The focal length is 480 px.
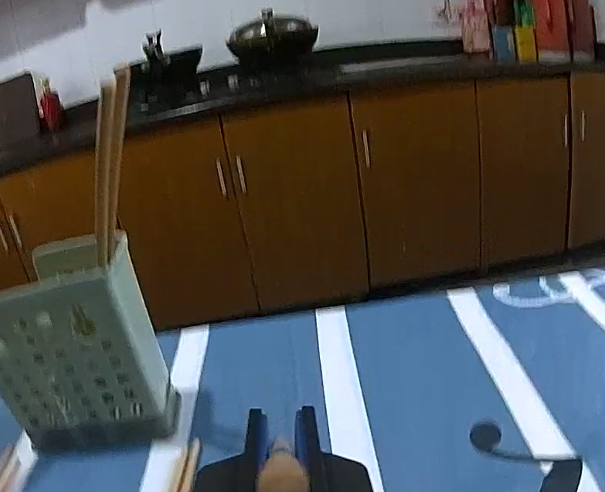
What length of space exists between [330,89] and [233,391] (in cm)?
115.1

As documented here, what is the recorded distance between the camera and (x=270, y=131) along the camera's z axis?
1374 millimetres

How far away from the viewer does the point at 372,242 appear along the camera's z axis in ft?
5.101

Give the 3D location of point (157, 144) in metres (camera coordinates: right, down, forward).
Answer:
(-0.424, -0.310, 1.342)

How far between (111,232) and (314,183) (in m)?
1.221

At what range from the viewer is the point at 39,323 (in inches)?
10.51

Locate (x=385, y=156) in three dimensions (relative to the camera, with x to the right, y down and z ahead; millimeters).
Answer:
(256, -281, 1446)

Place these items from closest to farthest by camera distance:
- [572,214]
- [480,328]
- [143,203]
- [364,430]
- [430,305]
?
1. [364,430]
2. [480,328]
3. [430,305]
4. [143,203]
5. [572,214]

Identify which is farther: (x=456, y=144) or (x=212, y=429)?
(x=456, y=144)

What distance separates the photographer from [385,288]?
1663 millimetres

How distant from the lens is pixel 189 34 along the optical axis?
5.699ft

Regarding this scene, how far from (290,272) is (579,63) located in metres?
1.304

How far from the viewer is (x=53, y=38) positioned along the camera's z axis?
165.2 cm

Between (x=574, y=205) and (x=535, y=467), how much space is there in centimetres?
162.0

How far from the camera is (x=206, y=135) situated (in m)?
1.355

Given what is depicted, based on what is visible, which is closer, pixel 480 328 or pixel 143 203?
pixel 480 328

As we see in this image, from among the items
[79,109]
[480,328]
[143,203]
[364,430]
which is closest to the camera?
[364,430]

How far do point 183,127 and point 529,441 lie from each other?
4.163 feet

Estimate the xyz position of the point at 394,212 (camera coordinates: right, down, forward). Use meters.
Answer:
(0.297, -0.113, 1.521)

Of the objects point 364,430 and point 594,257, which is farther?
point 594,257

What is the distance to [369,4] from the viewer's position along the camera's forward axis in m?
1.774

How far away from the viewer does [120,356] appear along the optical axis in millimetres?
288

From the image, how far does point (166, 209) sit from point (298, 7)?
3.286 feet
